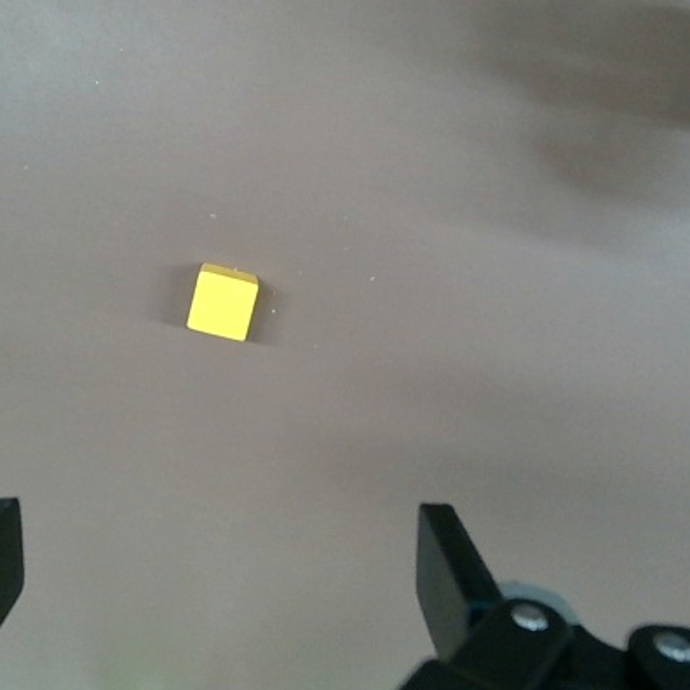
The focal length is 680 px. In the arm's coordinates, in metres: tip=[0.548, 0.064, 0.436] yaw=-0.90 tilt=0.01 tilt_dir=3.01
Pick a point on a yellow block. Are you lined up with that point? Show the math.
Yellow block: at (225, 293)
Going straight down, the gripper lands at: (258, 286)
Offset right in the image ≈ -0.026 m
Offset up in the image ≈ -0.005 m
Image right, in the arm's axes = (cos(yaw), sin(yaw)) = (cos(-0.90), sin(-0.90)) = (0.622, -0.783)
Image up, in the arm's axes = (-sin(yaw), cos(yaw)) = (0.783, 0.622)
Move = offset right × image right + offset up × image up = -0.026 × (0.622, -0.783) + (-0.005) × (0.783, 0.622) = (-0.020, 0.017) m
Target = tip + move = (0.548, 0.064) + (-0.020, 0.017) = (0.528, 0.081) m
Length of the move = √((-0.020)² + 0.017²) = 0.026 m
Lined up (within 0.02 m)? 0.026 ≥ 0.02, so no
